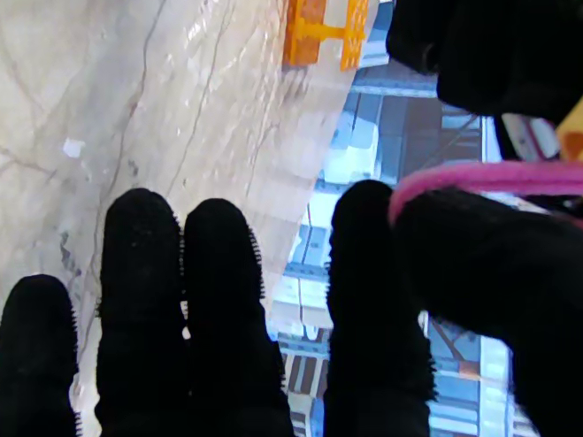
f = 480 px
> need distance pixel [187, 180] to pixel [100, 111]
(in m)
The actual distance between pixel [187, 180] and pixel [100, 111] is close to 0.097 m.
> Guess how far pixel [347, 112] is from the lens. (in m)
From the lens, pixel [347, 112] is about 0.798 m away.
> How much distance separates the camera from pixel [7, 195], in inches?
Along the camera's viewing axis, pixel [7, 195] is 6.0 in out.
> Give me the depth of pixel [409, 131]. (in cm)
The z-distance from the camera to pixel [409, 131] is 74.7 cm.
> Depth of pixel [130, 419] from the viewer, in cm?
The depth of pixel [130, 419] is 9.4 cm.
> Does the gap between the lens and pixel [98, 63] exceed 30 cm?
No.
